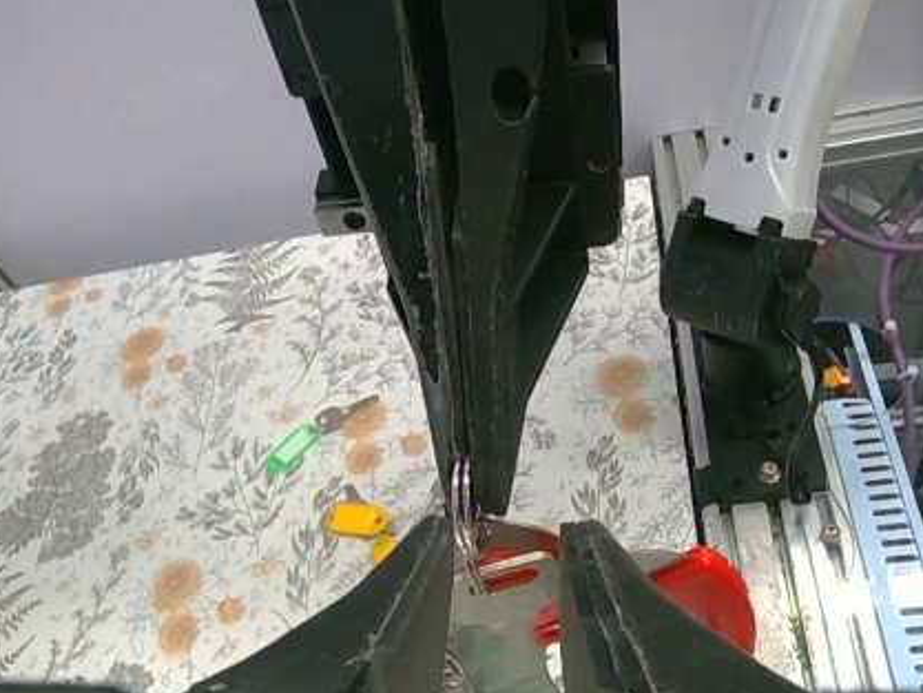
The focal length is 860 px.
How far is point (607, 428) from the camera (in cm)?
61.5
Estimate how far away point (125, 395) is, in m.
0.75
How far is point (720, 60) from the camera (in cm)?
74.9
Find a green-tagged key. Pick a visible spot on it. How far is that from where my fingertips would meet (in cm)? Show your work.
Where the fingertips would meet: at (499, 538), depth ~ 14.9 cm
Green-tagged key: at (282, 461), depth ~ 66.3 cm
Ahead = object depth - fingertip depth = 66.3 - 14.9 = 51.4 cm
Right of the fingertips ~ -18.0 cm
Down from the fingertips ~ 0.6 cm
Straight-line distance = sqrt(ahead**2 + right**2 + down**2) = sqrt(51.4**2 + (-18.0)**2 + 0.6**2) = 54.5 cm
